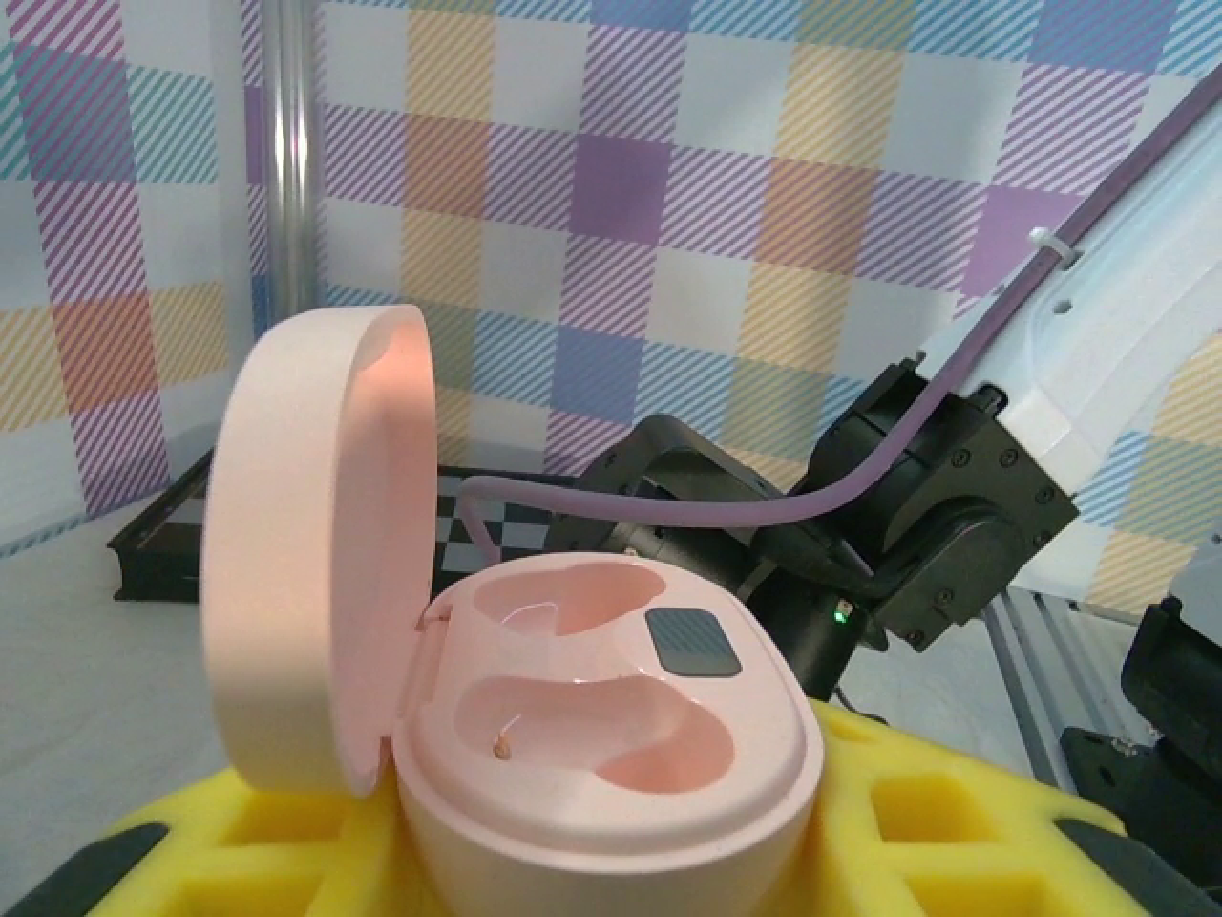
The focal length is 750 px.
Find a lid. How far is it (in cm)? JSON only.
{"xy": [319, 524], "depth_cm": 4.6}
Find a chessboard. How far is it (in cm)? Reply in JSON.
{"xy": [159, 543], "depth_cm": 50.1}
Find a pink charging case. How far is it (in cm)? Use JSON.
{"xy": [600, 740], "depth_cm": 6.5}
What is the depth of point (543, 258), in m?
0.72
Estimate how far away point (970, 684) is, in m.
0.54
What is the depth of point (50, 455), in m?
0.58
